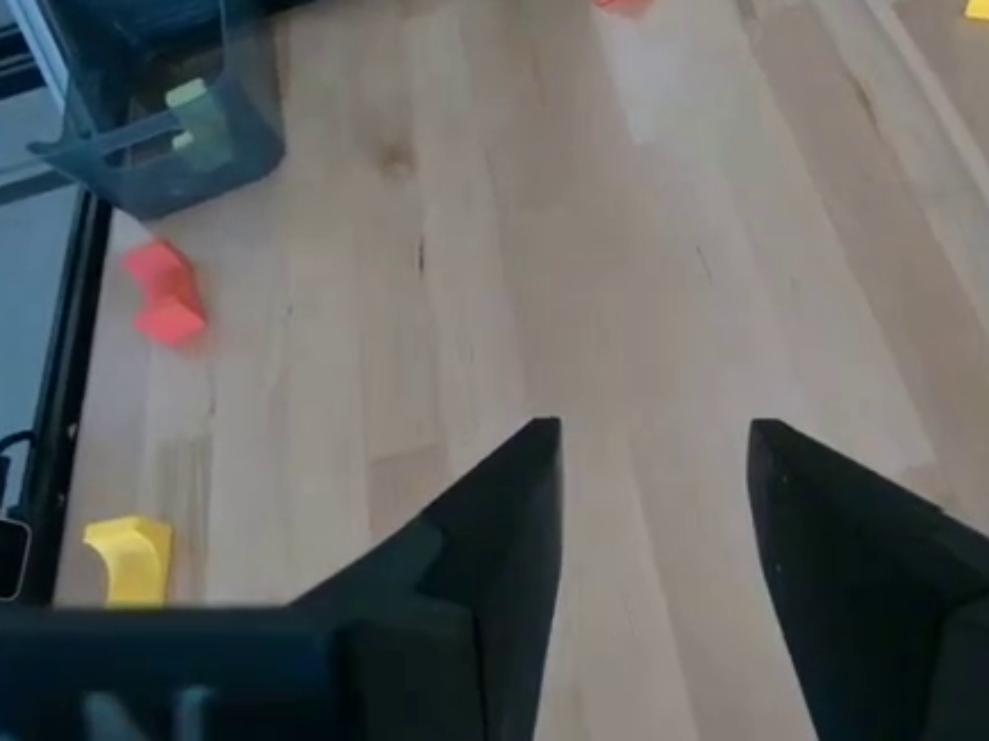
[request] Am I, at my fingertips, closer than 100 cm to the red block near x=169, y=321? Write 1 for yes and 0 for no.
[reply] 1
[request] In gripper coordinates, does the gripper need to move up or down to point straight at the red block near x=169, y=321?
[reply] down
